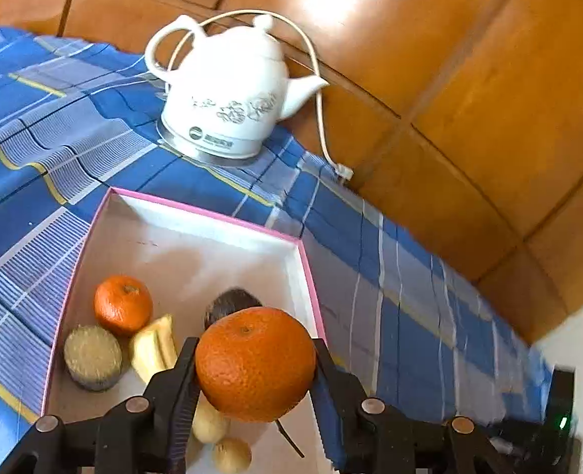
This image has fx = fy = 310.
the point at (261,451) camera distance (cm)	17
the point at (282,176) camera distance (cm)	45
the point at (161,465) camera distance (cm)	5
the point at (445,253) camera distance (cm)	62
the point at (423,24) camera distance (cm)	39
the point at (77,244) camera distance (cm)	20
